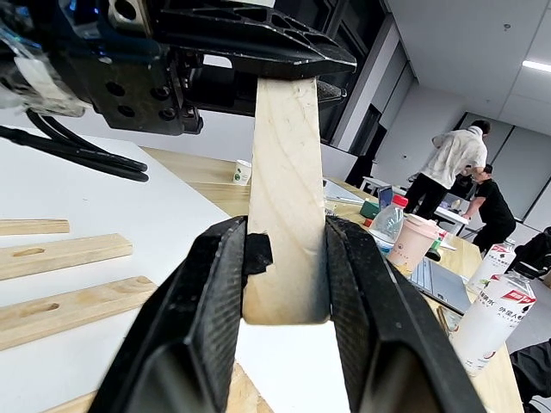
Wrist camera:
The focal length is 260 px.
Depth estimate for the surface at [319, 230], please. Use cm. 9.1
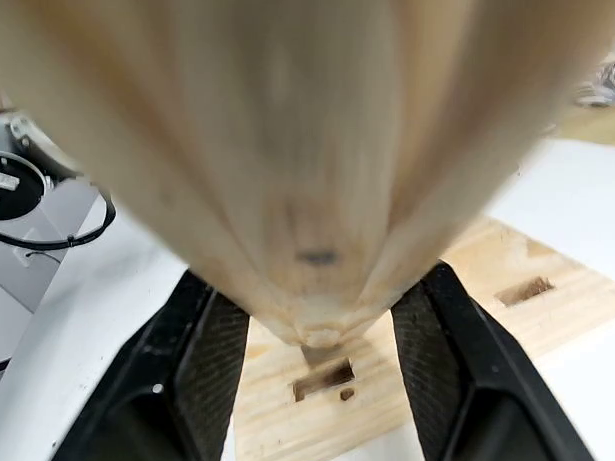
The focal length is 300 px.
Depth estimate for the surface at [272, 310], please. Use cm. 7.4
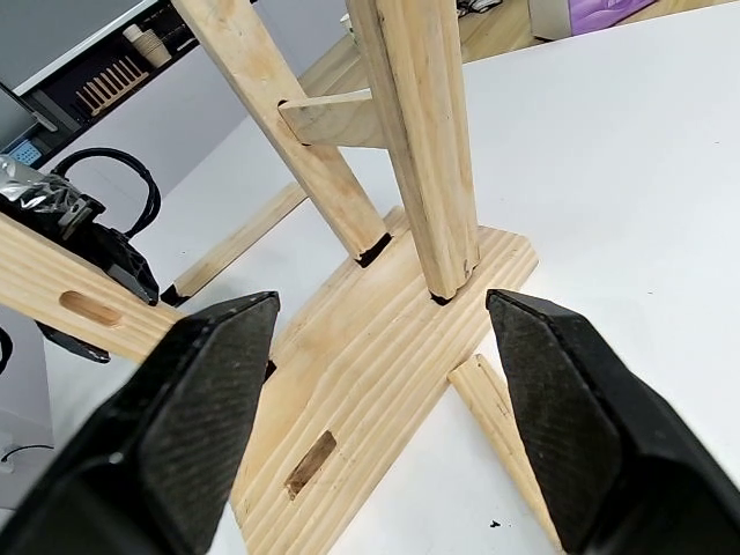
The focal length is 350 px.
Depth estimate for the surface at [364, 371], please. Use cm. 21.3
